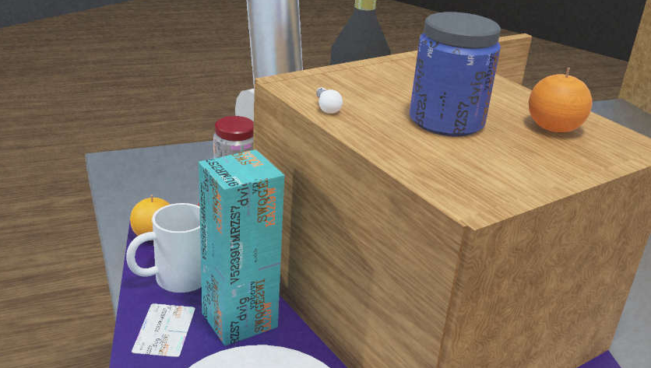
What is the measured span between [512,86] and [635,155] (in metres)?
0.19

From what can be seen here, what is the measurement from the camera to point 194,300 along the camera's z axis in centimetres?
87.8

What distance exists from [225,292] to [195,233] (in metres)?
0.11

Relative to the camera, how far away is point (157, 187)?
1.11 m

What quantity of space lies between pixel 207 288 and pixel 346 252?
0.18 metres

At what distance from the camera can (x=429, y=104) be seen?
0.71 metres

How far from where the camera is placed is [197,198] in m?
1.09

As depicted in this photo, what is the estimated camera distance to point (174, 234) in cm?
84.6

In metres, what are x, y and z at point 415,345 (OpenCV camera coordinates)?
(0.086, 0.154, 0.673)

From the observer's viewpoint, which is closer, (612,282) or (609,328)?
(612,282)

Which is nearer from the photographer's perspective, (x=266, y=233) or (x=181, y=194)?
(x=266, y=233)

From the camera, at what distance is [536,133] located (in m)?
0.75

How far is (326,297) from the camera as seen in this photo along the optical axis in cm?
79.7

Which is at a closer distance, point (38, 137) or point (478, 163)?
point (478, 163)

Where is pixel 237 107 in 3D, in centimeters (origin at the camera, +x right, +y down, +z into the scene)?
(-14.0, -12.2, 113.3)

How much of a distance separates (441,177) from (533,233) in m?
0.10

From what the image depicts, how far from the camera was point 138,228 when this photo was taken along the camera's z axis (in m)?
0.95

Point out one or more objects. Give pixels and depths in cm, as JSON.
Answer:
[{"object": "mug", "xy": [173, 248], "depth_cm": 85.6}, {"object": "card", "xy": [163, 331], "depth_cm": 82.6}, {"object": "bulb", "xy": [329, 100], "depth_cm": 73.9}, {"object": "jar", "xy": [455, 73], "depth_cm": 68.7}]
